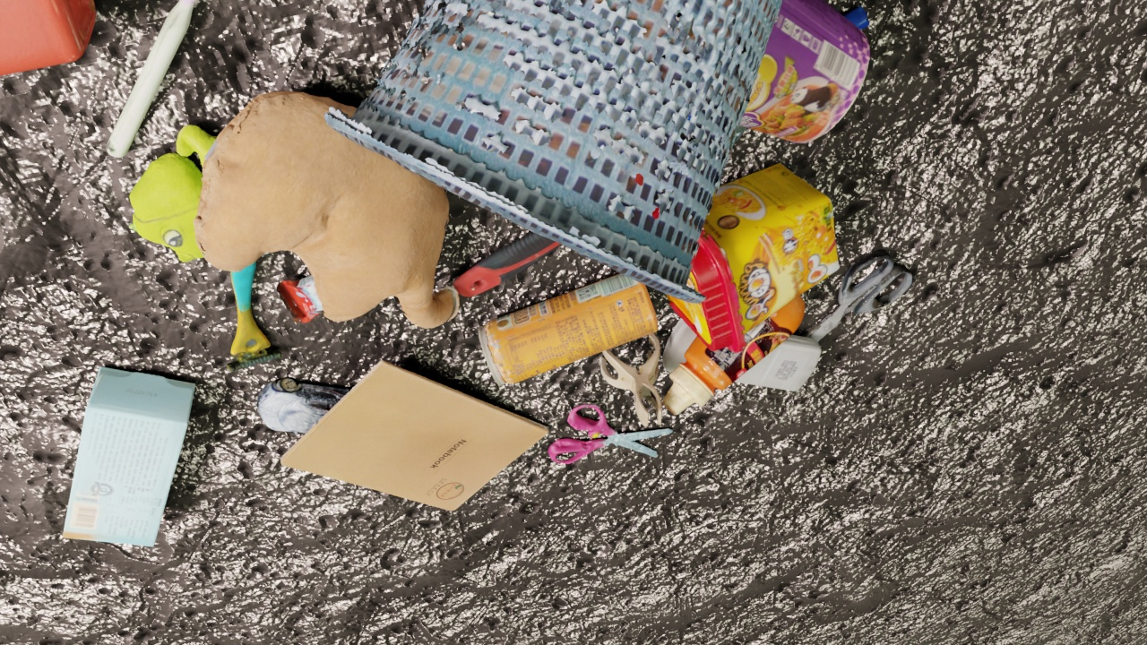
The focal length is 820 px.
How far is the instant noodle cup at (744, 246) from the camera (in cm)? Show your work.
Edge pixels: (677, 313), (823, 193)
Real size ≈ 15.1 cm
Size in pixels = √((823 − 677)² + (313 − 193)²) = 189 px
Depth = focal length × real size ÷ size in pixels = 820 × 15.1 ÷ 189 = 65.5 cm
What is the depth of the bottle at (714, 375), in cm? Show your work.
Edge pixels: (663, 403), (802, 299)
Real size ≈ 15.3 cm
Size in pixels = √((802 − 663)² + (403 − 299)²) = 174 px
Depth = focal length × real size ÷ size in pixels = 820 × 15.3 ÷ 174 = 72.1 cm
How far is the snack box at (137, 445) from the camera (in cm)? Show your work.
Edge pixels: (144, 372), (107, 542)
Real size ≈ 15.0 cm
Size in pixels = √((144 − 107)² + (542 − 372)²) = 174 px
Depth = focal length × real size ÷ size in pixels = 820 × 15.0 ÷ 174 = 70.7 cm
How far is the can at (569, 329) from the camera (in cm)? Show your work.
Edge pixels: (485, 358), (650, 298)
Real size ≈ 15.0 cm
Size in pixels = √((650 − 485)² + (358 − 298)²) = 176 px
Depth = focal length × real size ÷ size in pixels = 820 × 15.0 ÷ 176 = 69.9 cm
